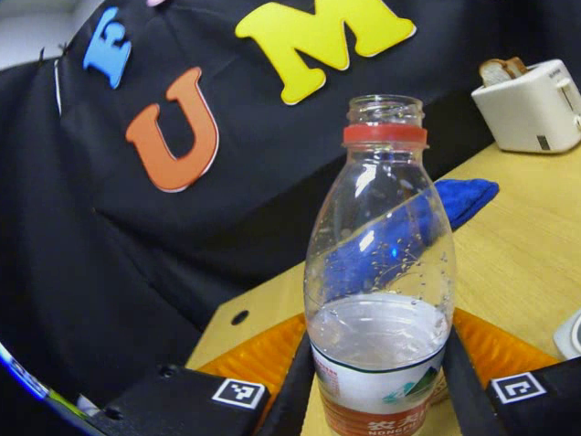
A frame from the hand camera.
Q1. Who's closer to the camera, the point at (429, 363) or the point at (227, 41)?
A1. the point at (429, 363)

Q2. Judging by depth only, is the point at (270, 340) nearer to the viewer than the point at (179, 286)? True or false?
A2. true

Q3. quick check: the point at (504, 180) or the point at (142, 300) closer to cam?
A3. the point at (504, 180)

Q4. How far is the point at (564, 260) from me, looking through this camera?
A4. 17.7 centimeters

